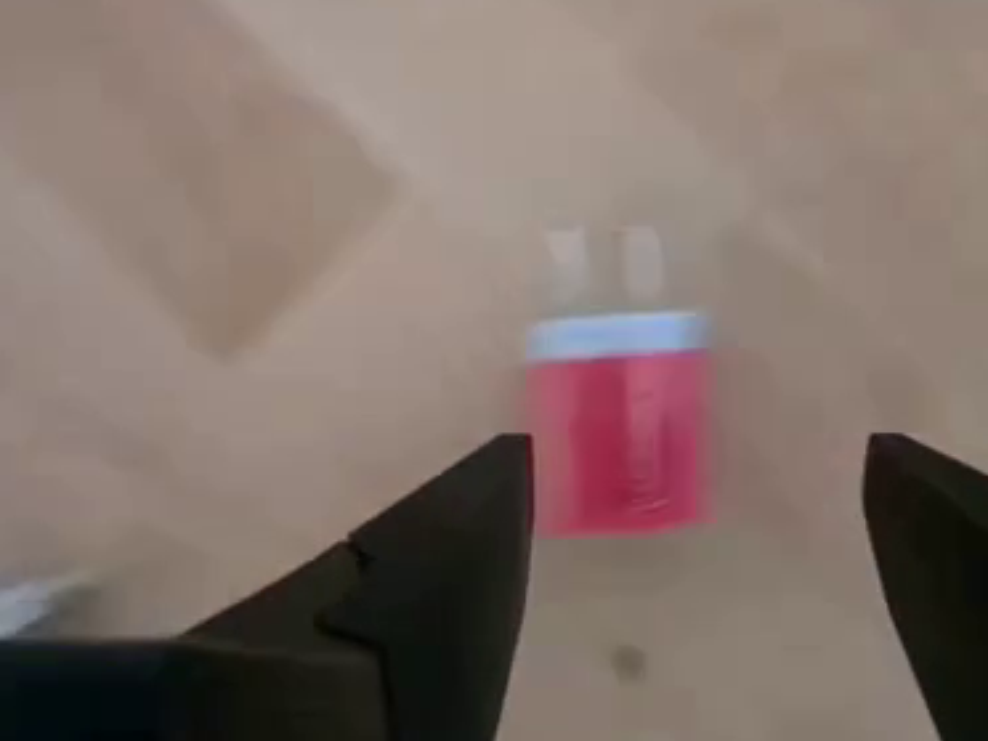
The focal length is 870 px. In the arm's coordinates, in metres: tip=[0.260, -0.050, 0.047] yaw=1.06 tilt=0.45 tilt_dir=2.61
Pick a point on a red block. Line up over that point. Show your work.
Red block: pixel (617, 428)
Where the gripper would land: (681, 452)
Error right in the picture: about -0.010 m
Error up in the picture: about 0.004 m
Picture right, in the arm's axes = (cos(yaw), sin(yaw)) = (cos(1.06), sin(1.06)) = (0.489, 0.872)
Picture up, in the arm's axes = (-sin(yaw), cos(yaw)) = (-0.872, 0.489)
Move = error right * picture right + error up * picture up = -0.010 * (0.489, 0.872) + 0.004 * (-0.872, 0.489) = (-0.008, -0.007) m
Target = tip + move = (0.260, -0.050) + (-0.008, -0.007) = (0.252, -0.057) m
Distance to move = sqrt((-0.008)^2 + (-0.007)^2) = 0.011 m
Lined up already (within 0.02 m)? 0.011 < 0.02, so yes
